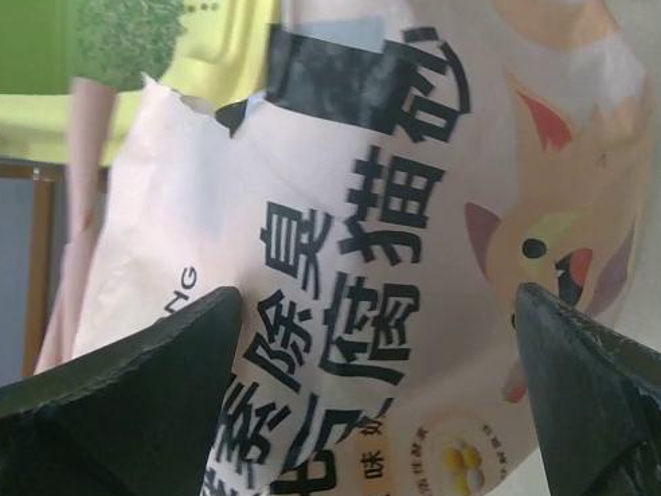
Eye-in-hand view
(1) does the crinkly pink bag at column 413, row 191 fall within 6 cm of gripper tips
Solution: yes
